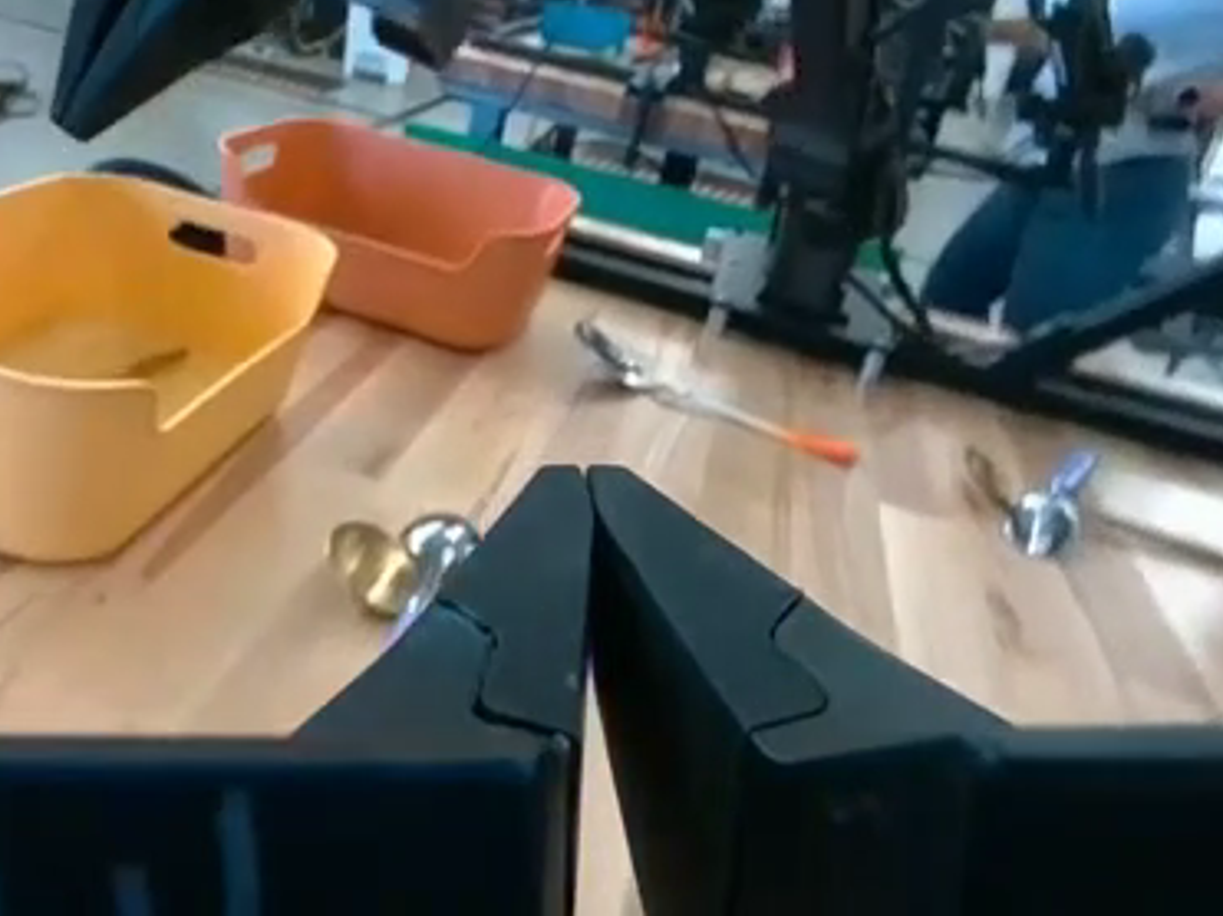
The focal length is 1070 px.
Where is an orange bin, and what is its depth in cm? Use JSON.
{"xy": [443, 222], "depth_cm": 71.6}
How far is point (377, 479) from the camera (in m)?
0.470
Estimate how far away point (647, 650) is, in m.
0.079
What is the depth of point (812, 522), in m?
0.511
